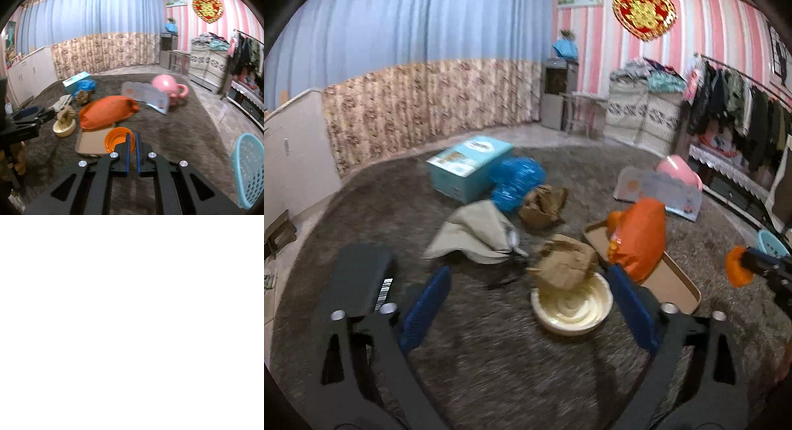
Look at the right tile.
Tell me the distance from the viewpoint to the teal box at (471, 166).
Roughly 24.6 cm
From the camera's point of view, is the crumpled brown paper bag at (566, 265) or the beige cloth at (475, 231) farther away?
The beige cloth
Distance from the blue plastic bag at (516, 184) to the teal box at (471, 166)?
Roughly 6.4 cm
